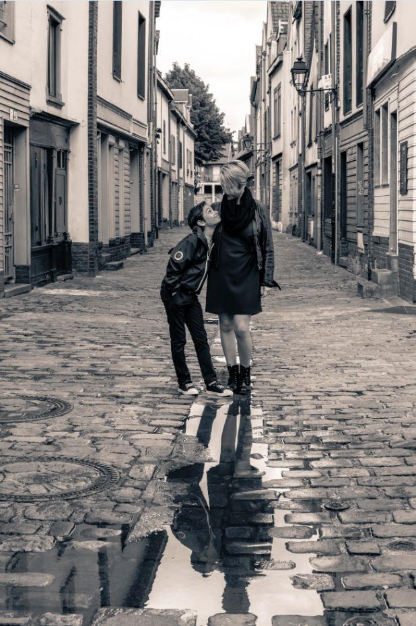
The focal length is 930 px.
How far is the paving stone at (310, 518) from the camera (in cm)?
429.7
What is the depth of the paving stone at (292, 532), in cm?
410.9
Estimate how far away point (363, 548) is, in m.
3.883
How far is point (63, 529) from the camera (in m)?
4.133
